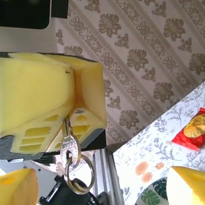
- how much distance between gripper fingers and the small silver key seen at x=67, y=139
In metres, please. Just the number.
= 0.021
